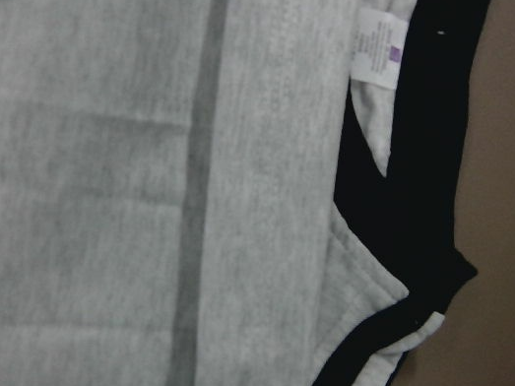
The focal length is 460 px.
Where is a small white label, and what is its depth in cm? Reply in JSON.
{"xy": [377, 46], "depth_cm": 15.7}
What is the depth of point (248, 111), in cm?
14.2
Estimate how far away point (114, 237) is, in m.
0.14
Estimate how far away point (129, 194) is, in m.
0.14
